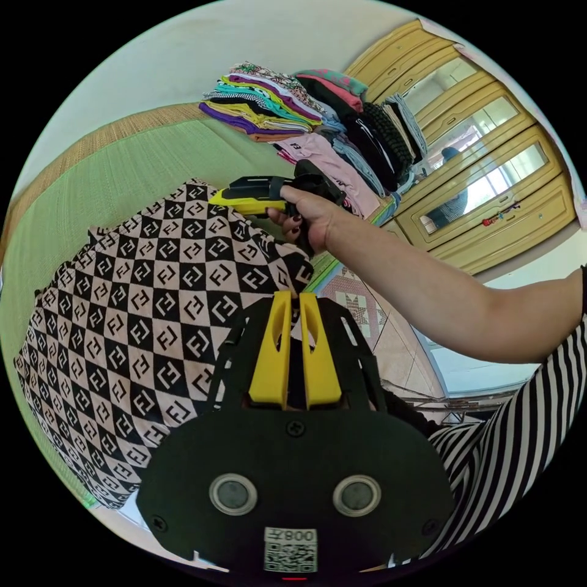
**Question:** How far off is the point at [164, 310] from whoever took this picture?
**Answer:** It's roughly 0.203 meters from the lens.

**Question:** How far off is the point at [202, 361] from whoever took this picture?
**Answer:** It's roughly 0.200 meters from the lens.

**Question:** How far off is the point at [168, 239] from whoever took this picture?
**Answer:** It's roughly 0.239 meters from the lens.

